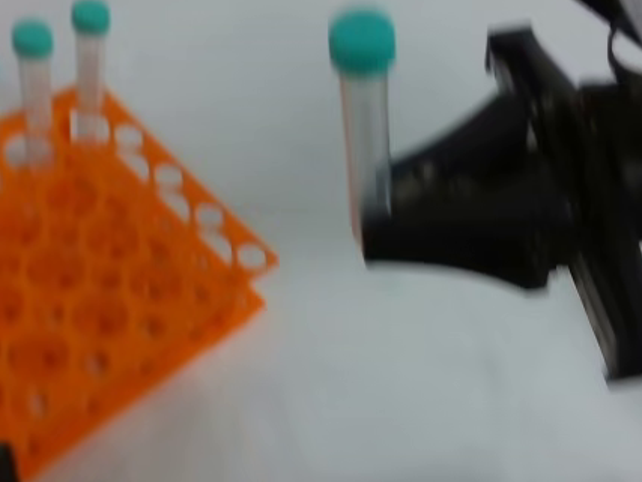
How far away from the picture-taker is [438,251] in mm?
330

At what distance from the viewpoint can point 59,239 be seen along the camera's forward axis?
500 mm

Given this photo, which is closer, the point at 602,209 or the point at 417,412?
the point at 602,209

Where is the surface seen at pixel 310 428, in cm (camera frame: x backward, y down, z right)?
(-51.4, 10.7, -0.6)

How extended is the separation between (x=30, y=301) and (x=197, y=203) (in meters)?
0.12

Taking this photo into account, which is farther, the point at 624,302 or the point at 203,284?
the point at 203,284

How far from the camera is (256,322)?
0.55 meters

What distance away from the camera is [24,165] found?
537 millimetres

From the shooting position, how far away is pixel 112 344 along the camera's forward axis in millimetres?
470

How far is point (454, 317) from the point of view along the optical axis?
1.914 ft

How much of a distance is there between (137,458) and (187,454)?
0.03 meters

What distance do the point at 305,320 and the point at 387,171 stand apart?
25.1cm

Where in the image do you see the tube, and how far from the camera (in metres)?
[363,123], 0.295 metres

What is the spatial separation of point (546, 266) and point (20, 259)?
0.944 feet

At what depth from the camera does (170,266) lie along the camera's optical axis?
1.657 feet

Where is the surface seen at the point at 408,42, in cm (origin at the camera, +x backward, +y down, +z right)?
(-75.0, -16.1, 7.1)

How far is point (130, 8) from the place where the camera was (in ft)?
2.36

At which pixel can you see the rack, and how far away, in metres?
[41, 307], 0.472 metres

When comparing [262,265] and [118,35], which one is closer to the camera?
[262,265]
